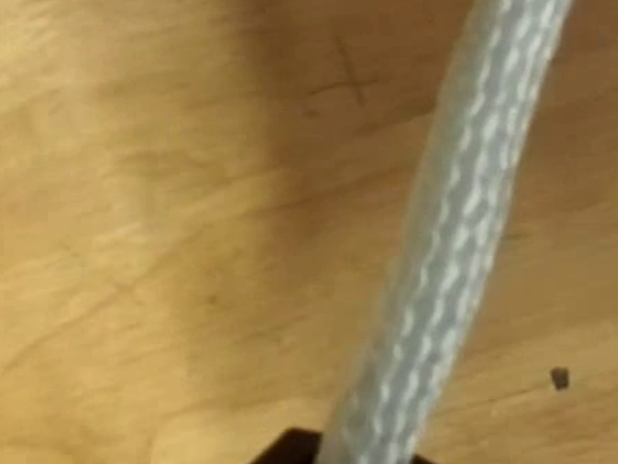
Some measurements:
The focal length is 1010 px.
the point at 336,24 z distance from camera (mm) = 235
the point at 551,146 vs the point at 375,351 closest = point at 375,351
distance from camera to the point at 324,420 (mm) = 261
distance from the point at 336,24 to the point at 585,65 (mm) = 55
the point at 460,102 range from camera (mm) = 145
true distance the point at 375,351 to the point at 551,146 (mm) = 118
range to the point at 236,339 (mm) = 254
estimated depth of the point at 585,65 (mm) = 241
